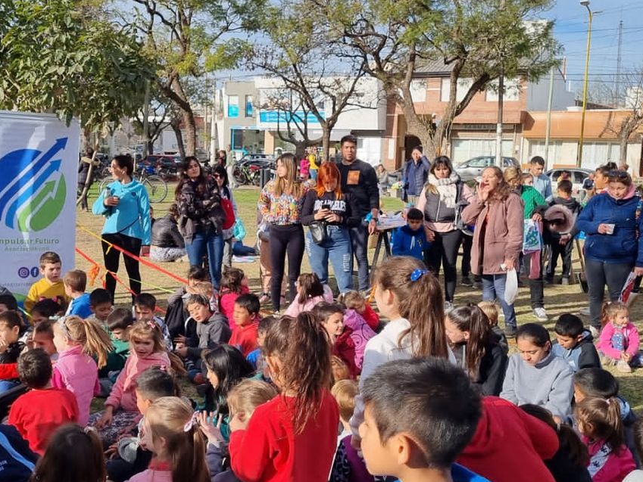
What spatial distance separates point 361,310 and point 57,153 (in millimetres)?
3273

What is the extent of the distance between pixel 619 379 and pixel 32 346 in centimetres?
482

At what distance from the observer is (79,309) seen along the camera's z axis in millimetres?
6746

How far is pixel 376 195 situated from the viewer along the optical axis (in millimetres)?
9135

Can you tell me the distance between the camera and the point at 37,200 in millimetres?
7456

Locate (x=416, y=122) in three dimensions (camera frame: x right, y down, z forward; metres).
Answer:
(3.36, -4.29, 30.37)

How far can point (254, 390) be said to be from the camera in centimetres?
320

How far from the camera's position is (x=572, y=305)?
1000 cm

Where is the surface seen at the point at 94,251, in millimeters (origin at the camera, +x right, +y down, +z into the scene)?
(-3576, 165, 12699)

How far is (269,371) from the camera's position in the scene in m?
2.82

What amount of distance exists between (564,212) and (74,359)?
24.1 ft

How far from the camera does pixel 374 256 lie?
1183cm

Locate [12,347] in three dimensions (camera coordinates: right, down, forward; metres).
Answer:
(-2.28, 0.79, 5.88)

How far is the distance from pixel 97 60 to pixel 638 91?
48.4 m

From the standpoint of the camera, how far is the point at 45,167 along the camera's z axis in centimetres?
749

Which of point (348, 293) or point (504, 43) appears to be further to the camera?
point (504, 43)

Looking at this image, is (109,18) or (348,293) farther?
(109,18)

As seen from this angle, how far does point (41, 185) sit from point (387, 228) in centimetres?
419

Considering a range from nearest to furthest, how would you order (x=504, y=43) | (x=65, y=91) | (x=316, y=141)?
(x=65, y=91), (x=504, y=43), (x=316, y=141)

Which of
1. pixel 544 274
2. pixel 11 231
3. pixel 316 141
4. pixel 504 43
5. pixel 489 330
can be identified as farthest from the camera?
pixel 316 141

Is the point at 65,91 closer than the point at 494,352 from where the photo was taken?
No

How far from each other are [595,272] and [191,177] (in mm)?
4082

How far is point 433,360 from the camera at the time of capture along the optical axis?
1966mm
